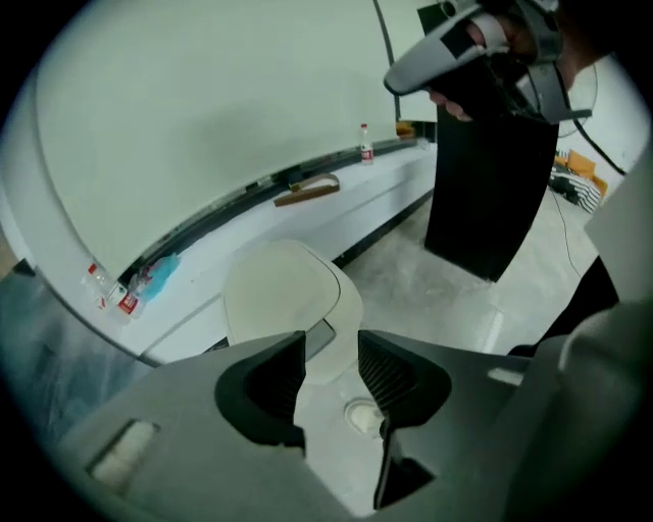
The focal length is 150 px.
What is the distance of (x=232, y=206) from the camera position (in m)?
0.602

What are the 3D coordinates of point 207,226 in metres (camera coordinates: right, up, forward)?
(-0.530, 0.133, 0.569)

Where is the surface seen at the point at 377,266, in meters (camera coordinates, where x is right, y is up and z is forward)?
(0.240, -0.048, 0.744)

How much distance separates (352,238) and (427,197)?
843mm

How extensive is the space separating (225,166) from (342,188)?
447 mm

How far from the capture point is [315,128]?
1.857 feet

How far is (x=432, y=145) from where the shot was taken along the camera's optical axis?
3.555 ft

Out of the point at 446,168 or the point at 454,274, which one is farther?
the point at 454,274

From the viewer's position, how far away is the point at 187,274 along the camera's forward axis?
0.389 meters

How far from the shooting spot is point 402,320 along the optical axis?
526 mm

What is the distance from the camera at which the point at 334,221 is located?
0.607m

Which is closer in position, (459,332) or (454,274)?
(459,332)

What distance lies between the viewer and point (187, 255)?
484mm

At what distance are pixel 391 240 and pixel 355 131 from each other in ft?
2.097

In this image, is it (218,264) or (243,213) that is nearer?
(218,264)

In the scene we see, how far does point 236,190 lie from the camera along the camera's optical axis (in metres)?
0.508

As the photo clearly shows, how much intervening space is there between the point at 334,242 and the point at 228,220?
487mm

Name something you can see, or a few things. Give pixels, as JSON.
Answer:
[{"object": "white shoe", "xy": [362, 417]}, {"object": "bin", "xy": [281, 297]}]
